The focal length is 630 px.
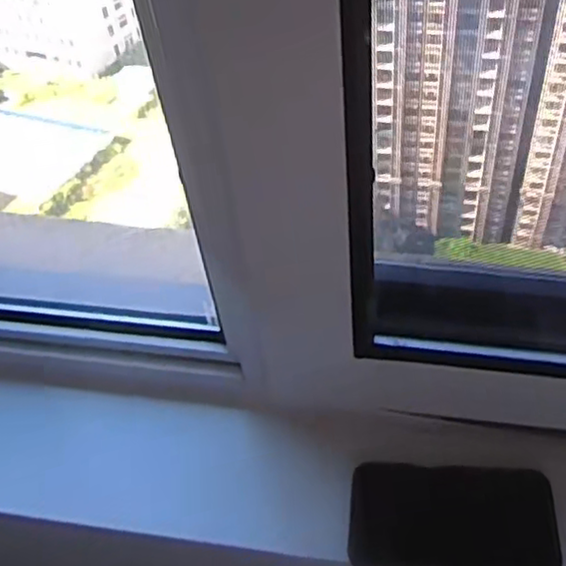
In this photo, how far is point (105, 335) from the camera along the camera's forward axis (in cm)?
71.5

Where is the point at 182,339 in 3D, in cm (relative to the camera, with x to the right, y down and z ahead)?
(-9.9, 5.0, 70.4)

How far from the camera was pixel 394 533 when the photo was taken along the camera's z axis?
542mm

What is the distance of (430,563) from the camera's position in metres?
0.531

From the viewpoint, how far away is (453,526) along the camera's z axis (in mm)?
543

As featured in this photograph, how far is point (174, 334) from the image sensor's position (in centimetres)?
70.7

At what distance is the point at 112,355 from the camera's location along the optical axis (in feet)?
2.359

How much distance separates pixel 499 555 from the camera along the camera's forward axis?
0.530 meters

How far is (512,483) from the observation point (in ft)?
1.804

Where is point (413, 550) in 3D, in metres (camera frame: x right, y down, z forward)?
(0.107, 0.200, 0.536)

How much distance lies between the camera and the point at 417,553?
0.536 meters
